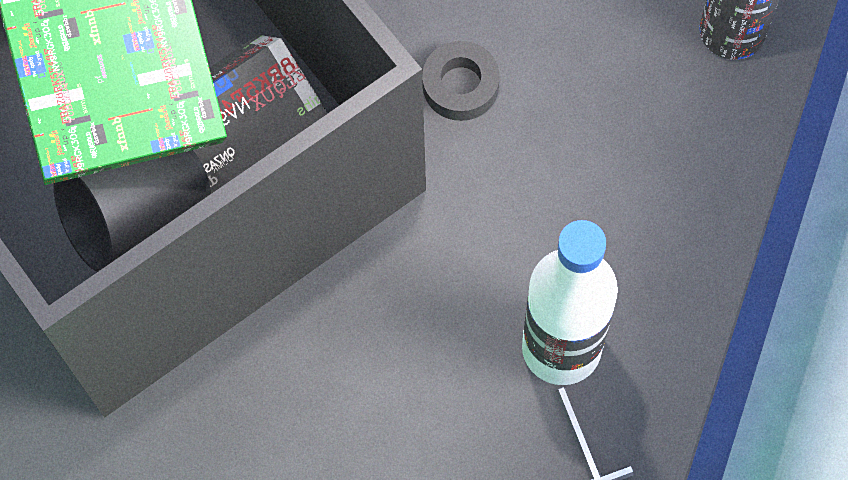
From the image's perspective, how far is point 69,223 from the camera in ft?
4.334

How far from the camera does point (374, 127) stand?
1.255 metres

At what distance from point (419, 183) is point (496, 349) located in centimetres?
14.0

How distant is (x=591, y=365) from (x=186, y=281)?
1.007 feet

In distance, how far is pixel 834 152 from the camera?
6.871ft

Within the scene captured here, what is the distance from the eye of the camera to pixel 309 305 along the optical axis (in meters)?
1.401

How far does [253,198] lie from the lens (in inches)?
47.89

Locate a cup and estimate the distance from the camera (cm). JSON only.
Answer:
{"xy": [127, 204], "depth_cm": 126.8}

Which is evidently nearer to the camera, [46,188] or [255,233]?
[255,233]

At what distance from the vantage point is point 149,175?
1.285m

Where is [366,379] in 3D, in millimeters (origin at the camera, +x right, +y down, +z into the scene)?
(-43, 104, 1381)

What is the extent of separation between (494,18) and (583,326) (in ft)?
1.110

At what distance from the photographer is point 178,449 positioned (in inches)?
53.73

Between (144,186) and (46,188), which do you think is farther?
(46,188)

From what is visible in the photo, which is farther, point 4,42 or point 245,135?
point 4,42

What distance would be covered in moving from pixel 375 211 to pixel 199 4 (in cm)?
24.0

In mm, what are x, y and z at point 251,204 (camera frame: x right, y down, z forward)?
(-114, -24, 1223)

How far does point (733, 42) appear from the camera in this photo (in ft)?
4.703
